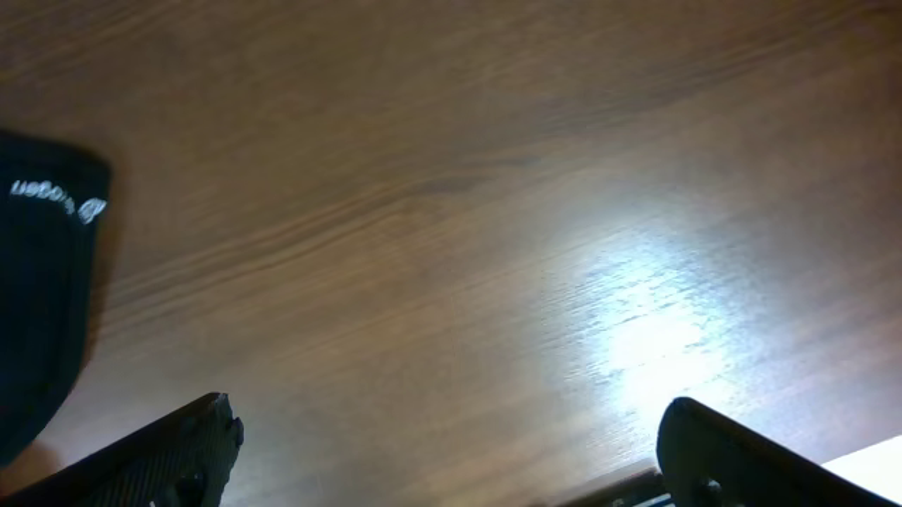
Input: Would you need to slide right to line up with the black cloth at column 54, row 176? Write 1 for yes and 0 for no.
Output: 0
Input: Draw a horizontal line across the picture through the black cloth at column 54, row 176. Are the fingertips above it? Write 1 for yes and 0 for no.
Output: 0.
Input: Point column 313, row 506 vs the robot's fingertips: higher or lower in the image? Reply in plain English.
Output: Point column 313, row 506 is lower in the image.
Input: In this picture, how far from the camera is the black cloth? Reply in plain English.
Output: The black cloth sits about 12 inches away.
